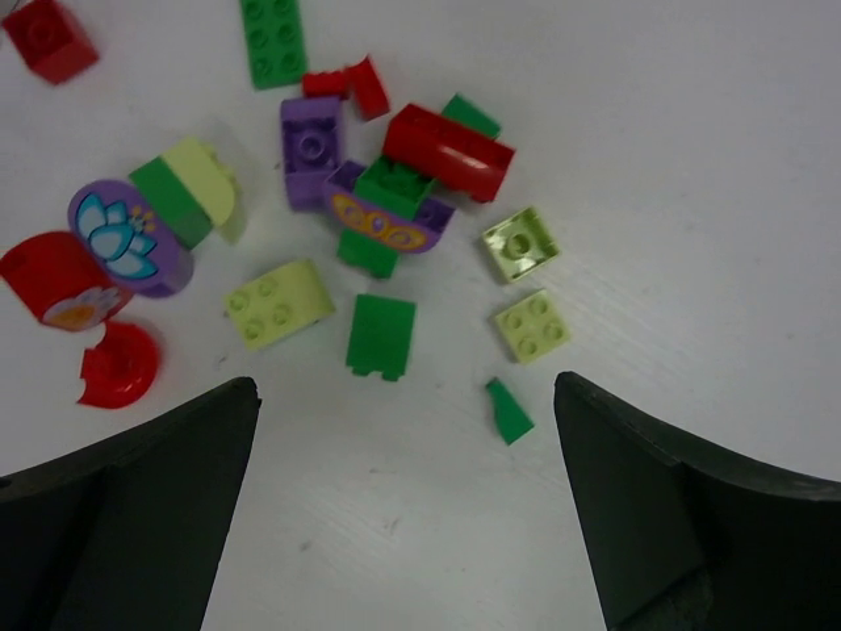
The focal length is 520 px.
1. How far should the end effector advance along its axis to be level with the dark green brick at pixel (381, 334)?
~87 millimetres
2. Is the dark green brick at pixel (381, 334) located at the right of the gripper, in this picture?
nope
